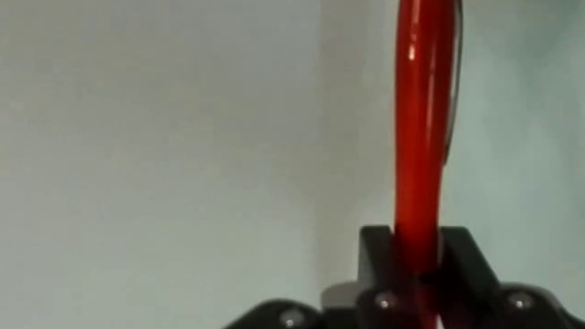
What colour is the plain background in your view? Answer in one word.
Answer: Grey
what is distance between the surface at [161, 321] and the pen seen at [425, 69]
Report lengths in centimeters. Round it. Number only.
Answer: 12
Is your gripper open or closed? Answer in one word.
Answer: Closed
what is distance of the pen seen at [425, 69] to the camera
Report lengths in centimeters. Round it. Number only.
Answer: 15
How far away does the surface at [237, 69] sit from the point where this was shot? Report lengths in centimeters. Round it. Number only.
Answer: 19
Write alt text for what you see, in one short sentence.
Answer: A glossy red pen is held between black gripper fingers against a plain grey background.
